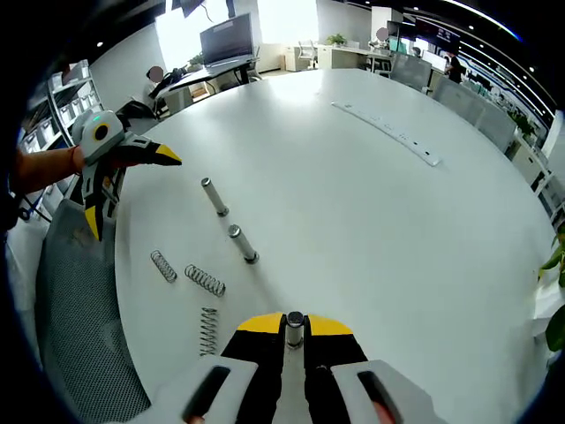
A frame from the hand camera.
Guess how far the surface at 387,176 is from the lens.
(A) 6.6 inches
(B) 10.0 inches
B
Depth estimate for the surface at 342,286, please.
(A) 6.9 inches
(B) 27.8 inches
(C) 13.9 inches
A
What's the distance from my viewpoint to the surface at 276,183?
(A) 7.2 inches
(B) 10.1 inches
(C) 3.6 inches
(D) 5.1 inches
B
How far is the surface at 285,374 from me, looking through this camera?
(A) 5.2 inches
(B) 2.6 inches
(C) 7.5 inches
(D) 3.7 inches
A
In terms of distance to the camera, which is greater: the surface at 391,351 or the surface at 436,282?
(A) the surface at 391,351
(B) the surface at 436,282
B
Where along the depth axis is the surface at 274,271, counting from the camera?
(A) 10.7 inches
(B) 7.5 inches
B
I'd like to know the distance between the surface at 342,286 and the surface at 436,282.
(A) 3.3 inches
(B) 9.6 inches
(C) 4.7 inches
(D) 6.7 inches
C
